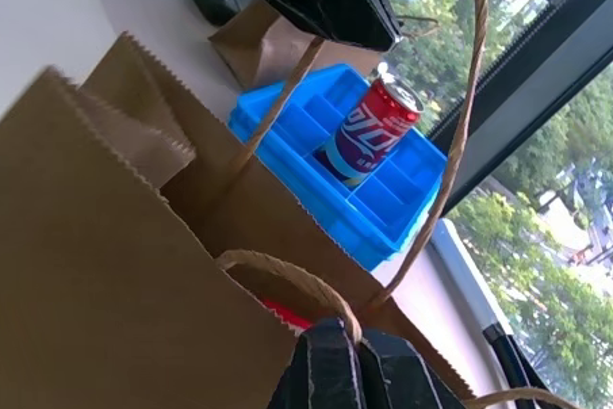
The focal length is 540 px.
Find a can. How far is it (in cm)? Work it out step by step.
Position in the image: (366, 123)
Opposite edges: (334, 176), (406, 88)
Apparent size = √((406 − 334)² + (176 − 88)²) = 114 px
Actual size ≈ 10.1 cm
Distance from the camera = focal length × actual size ÷ apparent size = 540 × 10.1 ÷ 114 = 47.8 cm
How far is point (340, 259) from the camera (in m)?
0.20
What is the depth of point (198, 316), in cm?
10.9
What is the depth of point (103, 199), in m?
0.10
